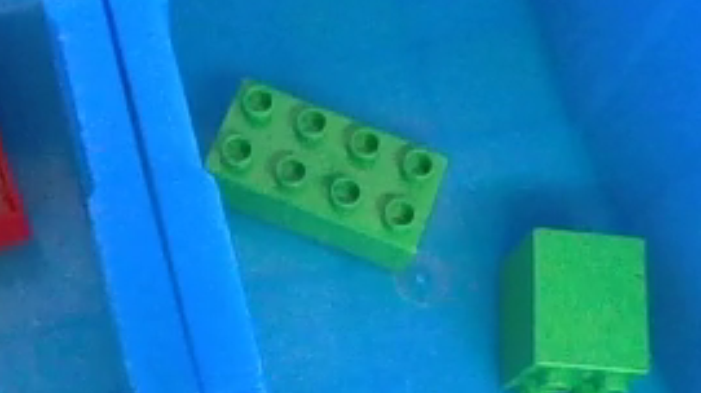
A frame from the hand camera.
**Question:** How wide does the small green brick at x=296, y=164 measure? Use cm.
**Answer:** 3.6 cm

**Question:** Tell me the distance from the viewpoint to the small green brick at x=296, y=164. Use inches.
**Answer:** 11.0 in

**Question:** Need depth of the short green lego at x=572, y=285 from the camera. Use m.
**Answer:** 0.272 m

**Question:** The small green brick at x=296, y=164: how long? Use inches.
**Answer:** 2.4 in

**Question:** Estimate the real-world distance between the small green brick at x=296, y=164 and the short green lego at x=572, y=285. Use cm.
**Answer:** 8.2 cm

